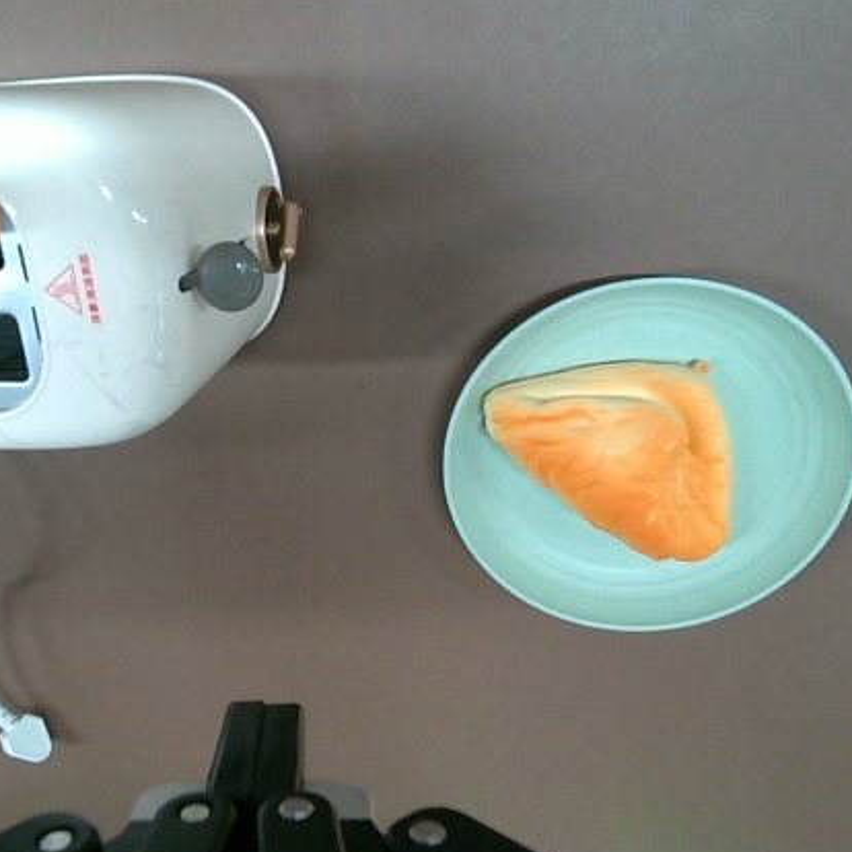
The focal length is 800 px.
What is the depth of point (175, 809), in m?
0.108
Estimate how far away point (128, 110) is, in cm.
28.4
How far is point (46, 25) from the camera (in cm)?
38.8
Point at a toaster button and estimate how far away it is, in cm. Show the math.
Position in the image: (225, 276)
Opposite edges: (201, 255), (252, 302)
Apparent span = √((252 − 201)² + (302 − 255)²) = 69 px
True span ≈ 2.4 cm
Distance = focal length × true span / apparent span = 800 × 2.4 / 69 = 27.8 cm
